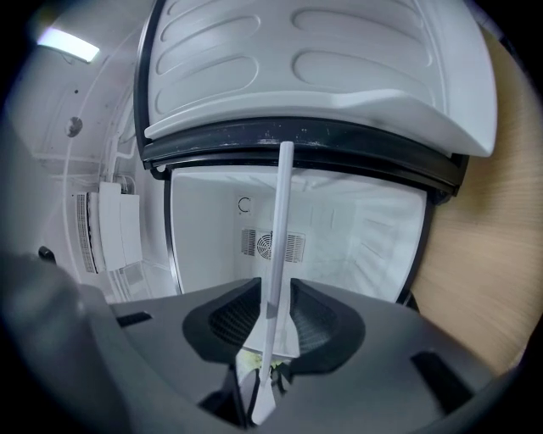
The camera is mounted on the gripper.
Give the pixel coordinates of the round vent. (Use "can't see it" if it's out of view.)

x=265, y=247

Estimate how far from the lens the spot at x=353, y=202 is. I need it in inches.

12.5 in

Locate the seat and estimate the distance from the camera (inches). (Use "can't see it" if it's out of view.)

can't see it

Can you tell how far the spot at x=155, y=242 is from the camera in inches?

50.1 in

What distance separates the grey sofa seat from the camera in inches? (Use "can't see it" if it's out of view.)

can't see it

